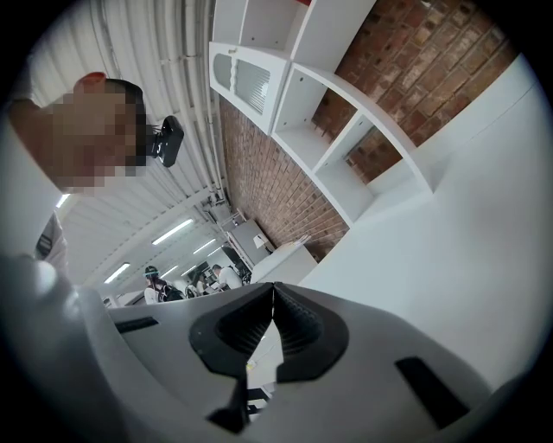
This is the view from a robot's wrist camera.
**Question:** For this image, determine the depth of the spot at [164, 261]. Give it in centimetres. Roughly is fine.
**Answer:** 362 cm

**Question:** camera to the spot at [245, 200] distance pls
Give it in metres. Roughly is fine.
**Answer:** 2.41 m

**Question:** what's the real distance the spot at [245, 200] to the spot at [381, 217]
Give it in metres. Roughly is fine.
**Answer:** 2.30 m

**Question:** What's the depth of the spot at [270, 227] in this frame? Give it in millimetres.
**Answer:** 2165 mm

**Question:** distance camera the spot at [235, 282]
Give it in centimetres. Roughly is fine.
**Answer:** 274 cm

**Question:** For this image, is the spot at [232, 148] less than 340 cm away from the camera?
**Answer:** Yes

